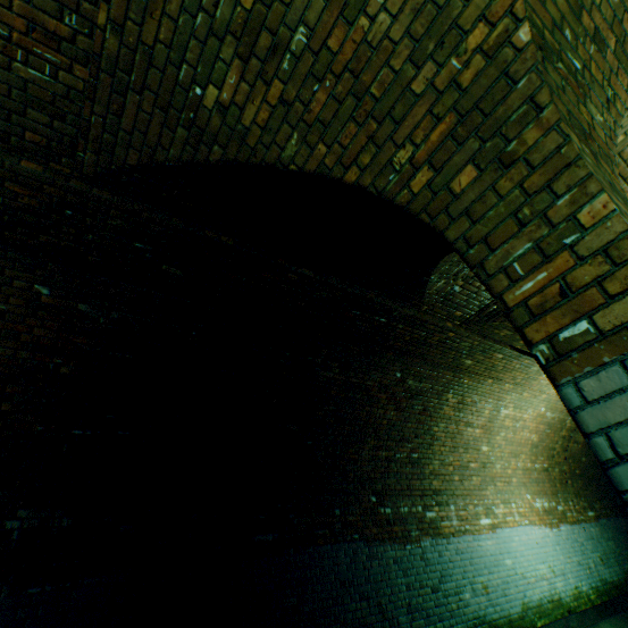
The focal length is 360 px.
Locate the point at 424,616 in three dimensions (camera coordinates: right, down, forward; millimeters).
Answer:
(1708, 4653, 5256)

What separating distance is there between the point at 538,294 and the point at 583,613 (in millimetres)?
9617

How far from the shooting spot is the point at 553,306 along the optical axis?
4.46 feet

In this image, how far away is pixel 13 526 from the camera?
361 centimetres

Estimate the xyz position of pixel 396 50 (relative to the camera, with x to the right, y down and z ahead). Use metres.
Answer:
(0.44, -1.36, 1.95)

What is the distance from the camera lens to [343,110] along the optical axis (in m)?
2.21

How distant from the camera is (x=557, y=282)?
1369mm

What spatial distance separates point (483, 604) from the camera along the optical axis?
593 centimetres

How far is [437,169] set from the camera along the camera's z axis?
1.89 m

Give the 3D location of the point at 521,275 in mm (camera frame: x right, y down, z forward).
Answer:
(879, -158, 1493)

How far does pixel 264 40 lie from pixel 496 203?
1718 mm

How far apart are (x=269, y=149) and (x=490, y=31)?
1.42 metres

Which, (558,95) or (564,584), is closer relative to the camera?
(558,95)

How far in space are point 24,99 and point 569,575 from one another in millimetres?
11731

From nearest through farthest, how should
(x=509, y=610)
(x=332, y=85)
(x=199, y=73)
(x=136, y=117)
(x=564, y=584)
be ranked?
1. (x=332, y=85)
2. (x=199, y=73)
3. (x=136, y=117)
4. (x=509, y=610)
5. (x=564, y=584)

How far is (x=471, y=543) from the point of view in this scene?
659 cm

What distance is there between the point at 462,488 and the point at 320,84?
7701 millimetres

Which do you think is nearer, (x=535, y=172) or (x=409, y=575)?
(x=535, y=172)

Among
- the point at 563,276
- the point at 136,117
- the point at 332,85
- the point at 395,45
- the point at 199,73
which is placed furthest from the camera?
the point at 136,117

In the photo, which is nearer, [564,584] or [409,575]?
[409,575]

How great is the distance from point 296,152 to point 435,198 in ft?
3.42

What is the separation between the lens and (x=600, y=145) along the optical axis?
1.79 m

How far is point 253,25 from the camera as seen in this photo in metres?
2.26
